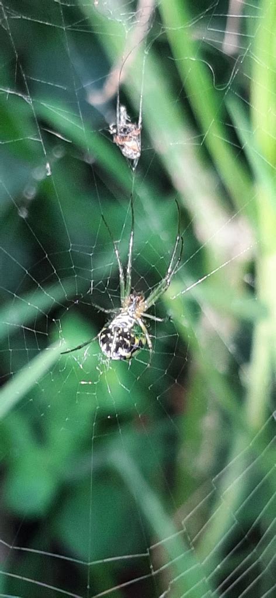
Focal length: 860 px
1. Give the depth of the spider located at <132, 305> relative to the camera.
~10.3 centimetres.
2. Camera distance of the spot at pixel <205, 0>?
~9.6 centimetres.
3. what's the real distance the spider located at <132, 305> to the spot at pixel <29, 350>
~1.4 centimetres.
